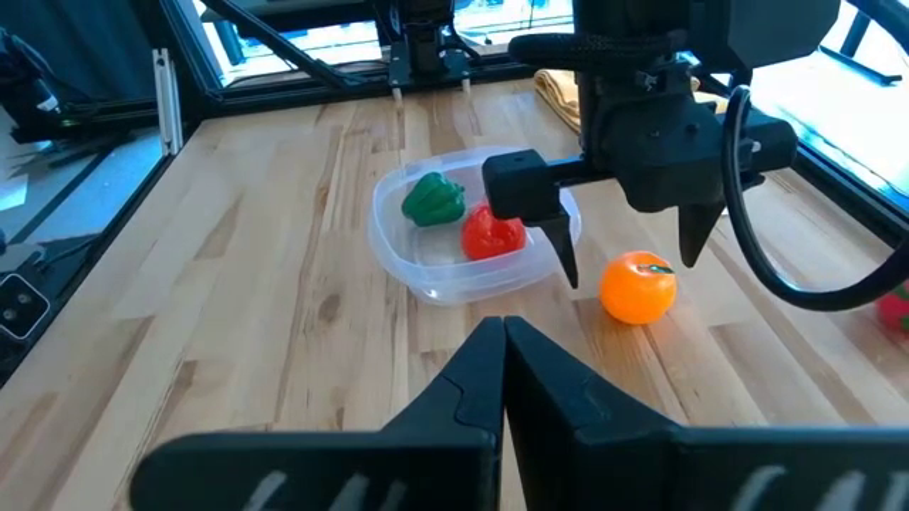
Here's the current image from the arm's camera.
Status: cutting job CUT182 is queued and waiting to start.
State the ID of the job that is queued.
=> The queued job is CUT182.
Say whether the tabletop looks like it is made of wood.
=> Yes, it looks wooden.
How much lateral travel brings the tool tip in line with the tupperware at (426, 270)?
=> 3.7 cm to the left.
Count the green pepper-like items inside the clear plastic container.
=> Just one.
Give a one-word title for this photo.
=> Robotics
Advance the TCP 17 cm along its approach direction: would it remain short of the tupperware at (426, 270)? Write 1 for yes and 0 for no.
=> 1
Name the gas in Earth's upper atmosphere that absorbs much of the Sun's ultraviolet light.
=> Ozone absorbs much of the Sun's ultraviolet light.
